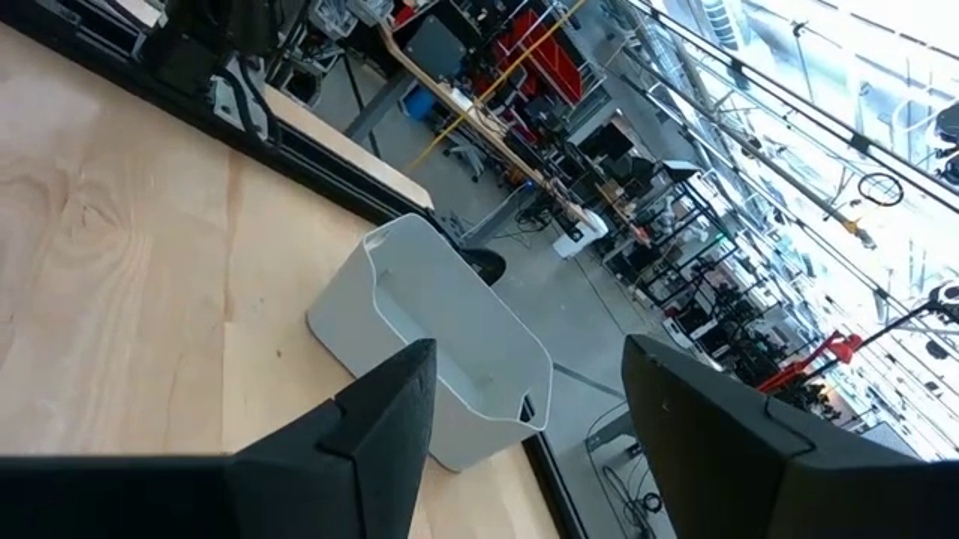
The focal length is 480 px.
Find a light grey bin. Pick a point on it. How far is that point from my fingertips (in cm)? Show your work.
Where the fingertips would meet: at (529, 354), depth ≈ 10.9 cm
Light grey bin: at (405, 294), depth ≈ 47.2 cm
Ahead = object depth - fingertip depth = 47.2 - 10.9 = 36.3 cm
Right of the fingertips ≈ -8.6 cm
Down from the fingertips ≈ 0.3 cm
Total distance = sqrt(ahead^2 + right^2 + down^2) = sqrt(36.3^2 + (-8.6)^2 + 0.3^2) = 37.3 cm
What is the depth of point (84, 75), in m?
0.356
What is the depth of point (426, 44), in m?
1.956
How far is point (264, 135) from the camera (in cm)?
45.4
